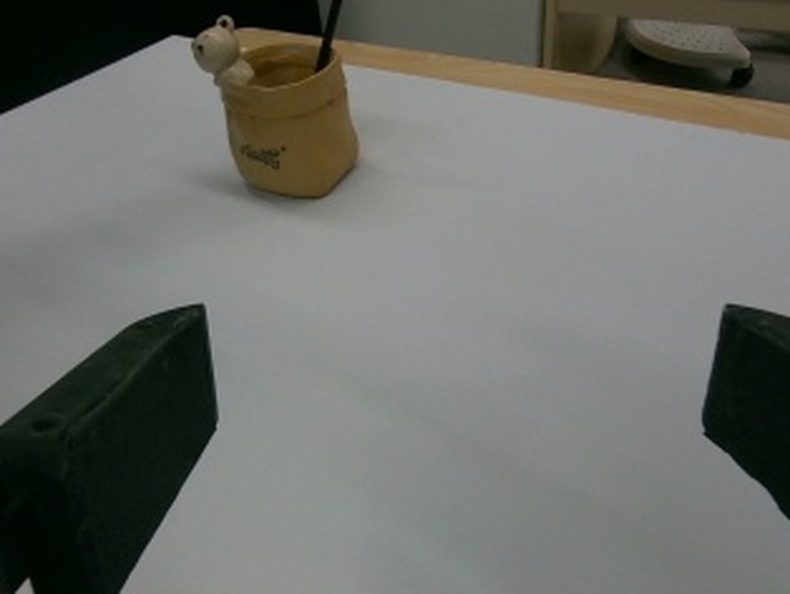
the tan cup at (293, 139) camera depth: 329 mm
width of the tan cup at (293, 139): 75 mm
